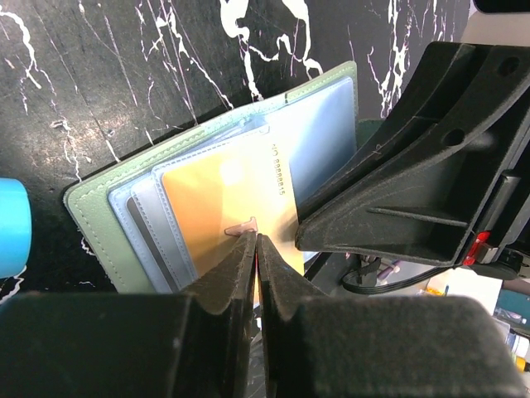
If both were identical tools, which would look larger to this wrist camera, the blue cylinder at (15, 211) or the yellow credit card at (230, 191)?
=> the blue cylinder
Seen from the camera, which direction should I sweep my arm to get from the yellow credit card at (230, 191) over to the blue cylinder at (15, 211): right or left?
=> left
Would pulling the blue cylinder at (15, 211) toward the yellow credit card at (230, 191) mean dragging it to the right in the image?
=> yes
Does the yellow credit card at (230, 191) fall short of being as close to the camera as the blue cylinder at (15, 211)?
=> yes
